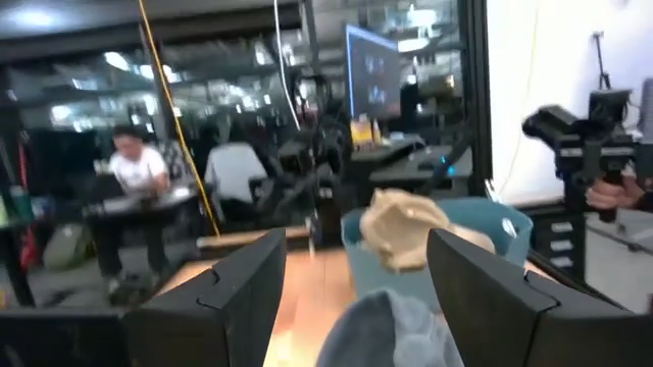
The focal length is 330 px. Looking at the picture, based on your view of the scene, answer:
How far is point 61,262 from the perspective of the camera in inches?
134.70

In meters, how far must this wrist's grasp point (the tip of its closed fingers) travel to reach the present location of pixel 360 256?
0.408

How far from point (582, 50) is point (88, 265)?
527.1 cm

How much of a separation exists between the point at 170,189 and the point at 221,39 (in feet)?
5.526

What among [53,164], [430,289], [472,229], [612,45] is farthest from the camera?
[53,164]

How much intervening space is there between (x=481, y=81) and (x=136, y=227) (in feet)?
8.964

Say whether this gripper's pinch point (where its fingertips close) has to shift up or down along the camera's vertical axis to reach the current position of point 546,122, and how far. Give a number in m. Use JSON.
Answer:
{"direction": "up", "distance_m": 0.185}

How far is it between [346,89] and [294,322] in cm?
100.7

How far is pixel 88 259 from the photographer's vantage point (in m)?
3.508

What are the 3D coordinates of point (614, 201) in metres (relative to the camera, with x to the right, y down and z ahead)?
(0.586, 0.030, 0.671)

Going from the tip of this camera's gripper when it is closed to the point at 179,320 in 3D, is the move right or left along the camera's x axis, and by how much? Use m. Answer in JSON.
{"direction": "left", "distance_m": 0.030}

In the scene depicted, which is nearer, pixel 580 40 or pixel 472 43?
pixel 472 43

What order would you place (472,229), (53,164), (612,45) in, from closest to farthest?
(472,229) < (612,45) < (53,164)

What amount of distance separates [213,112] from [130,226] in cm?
152.5

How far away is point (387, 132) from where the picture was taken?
5.705 ft

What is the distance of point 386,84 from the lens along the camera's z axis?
165.4 centimetres

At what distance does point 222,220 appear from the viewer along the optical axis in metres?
3.277

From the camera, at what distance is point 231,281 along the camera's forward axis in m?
0.067

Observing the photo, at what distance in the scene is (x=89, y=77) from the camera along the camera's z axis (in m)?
3.273

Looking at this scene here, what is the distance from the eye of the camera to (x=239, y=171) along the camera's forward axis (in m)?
3.296

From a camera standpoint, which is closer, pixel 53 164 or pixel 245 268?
pixel 245 268

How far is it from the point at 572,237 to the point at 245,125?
3329 mm

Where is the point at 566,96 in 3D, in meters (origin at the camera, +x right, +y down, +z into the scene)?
(2.205, -0.842, 3.037)

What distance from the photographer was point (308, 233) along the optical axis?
868mm

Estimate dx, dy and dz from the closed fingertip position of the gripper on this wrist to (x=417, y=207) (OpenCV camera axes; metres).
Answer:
(0.136, 0.015, 0.438)

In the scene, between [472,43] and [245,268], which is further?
[472,43]

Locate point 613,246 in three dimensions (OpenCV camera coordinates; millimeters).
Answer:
(2206, 462, 2535)
